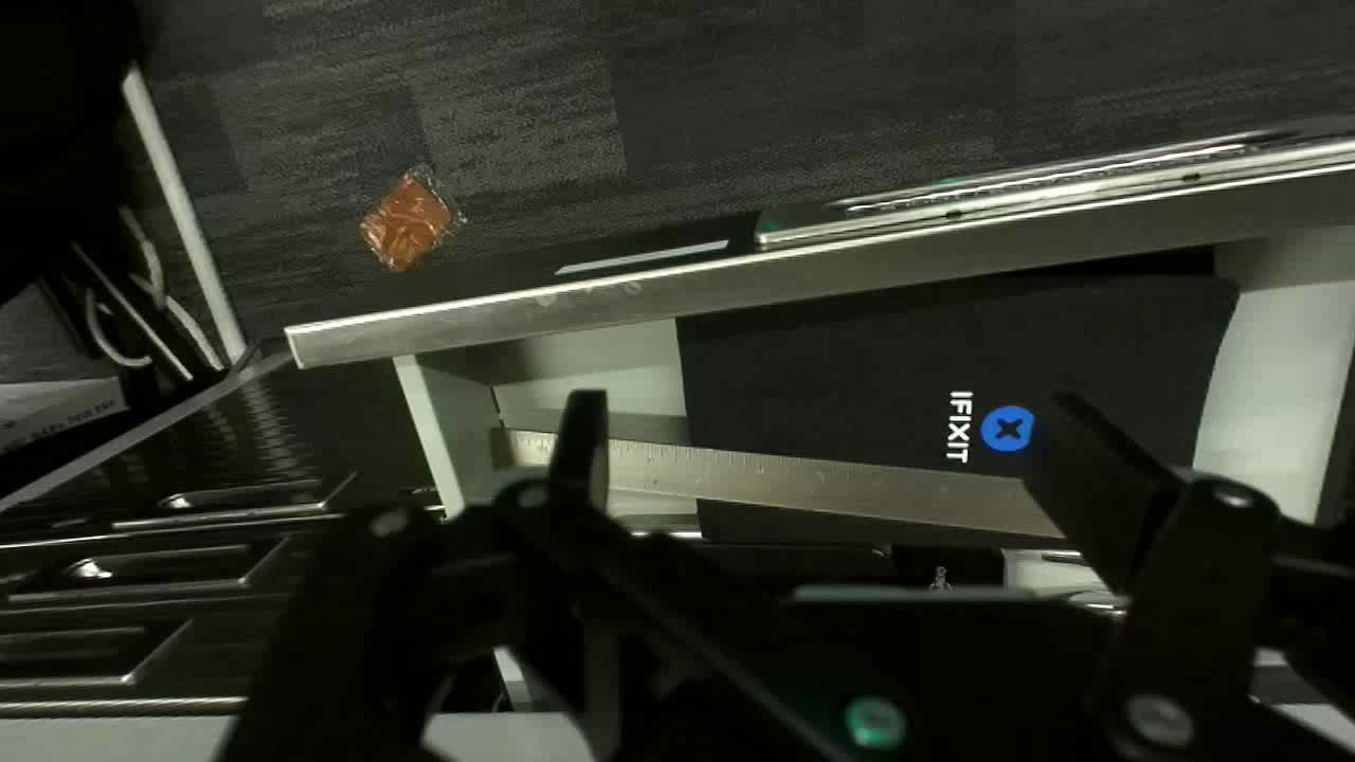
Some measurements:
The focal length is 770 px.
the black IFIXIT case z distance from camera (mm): 316
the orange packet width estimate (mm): 105
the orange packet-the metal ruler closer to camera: metal ruler
